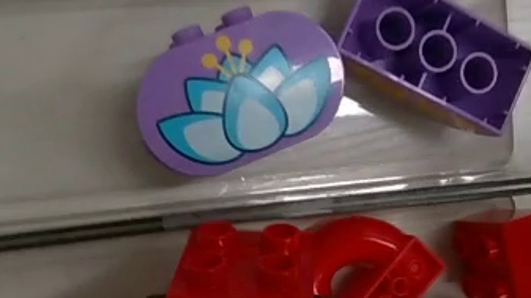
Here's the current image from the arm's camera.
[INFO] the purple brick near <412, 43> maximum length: 6.1 cm
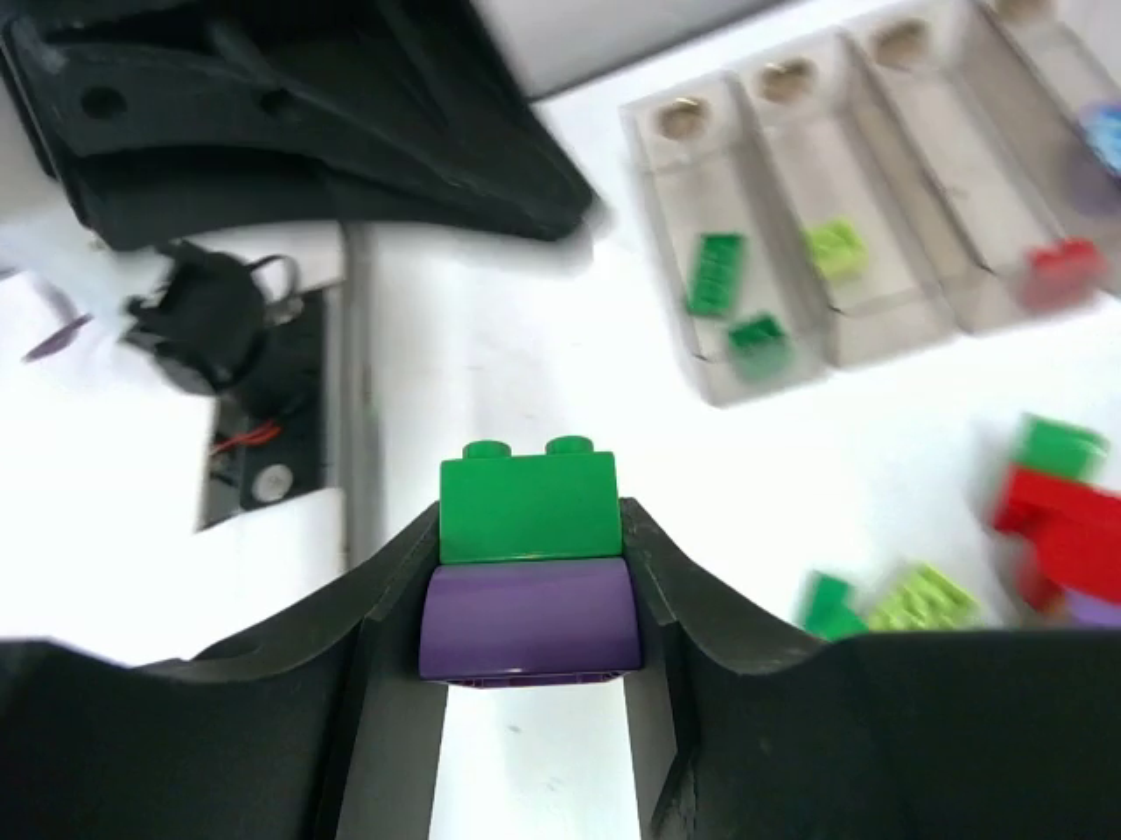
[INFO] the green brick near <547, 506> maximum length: 3.1 cm
